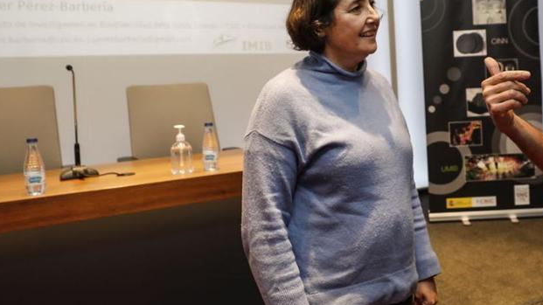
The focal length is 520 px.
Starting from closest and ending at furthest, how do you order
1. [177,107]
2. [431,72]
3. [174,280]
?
[174,280] → [177,107] → [431,72]

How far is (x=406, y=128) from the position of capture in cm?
134

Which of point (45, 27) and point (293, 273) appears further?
point (45, 27)

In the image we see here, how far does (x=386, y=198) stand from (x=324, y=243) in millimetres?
169

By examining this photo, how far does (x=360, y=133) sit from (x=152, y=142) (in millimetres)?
2248

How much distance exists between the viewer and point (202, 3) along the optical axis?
12.3 feet

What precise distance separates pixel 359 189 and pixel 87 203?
1.22 m

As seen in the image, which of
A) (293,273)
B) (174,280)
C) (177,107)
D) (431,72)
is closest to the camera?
(293,273)

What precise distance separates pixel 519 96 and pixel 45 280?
1822mm

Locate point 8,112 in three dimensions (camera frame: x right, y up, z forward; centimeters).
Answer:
(-138, 23, 296)

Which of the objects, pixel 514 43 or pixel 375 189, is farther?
pixel 514 43

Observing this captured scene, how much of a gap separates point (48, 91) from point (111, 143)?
76cm

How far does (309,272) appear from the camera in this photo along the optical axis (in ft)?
3.71

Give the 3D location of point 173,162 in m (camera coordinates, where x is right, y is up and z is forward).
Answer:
(-0.41, -0.03, 2.33)

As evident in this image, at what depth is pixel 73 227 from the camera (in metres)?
2.13

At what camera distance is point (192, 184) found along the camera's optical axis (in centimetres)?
214

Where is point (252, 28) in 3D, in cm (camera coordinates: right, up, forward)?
(-14, 94, 390)

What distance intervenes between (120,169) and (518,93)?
1984 mm

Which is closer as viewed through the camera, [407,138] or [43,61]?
[407,138]

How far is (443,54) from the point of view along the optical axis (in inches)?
153

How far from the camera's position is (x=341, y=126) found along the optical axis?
1.14 meters

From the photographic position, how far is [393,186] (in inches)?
46.0

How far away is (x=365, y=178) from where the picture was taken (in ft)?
3.71
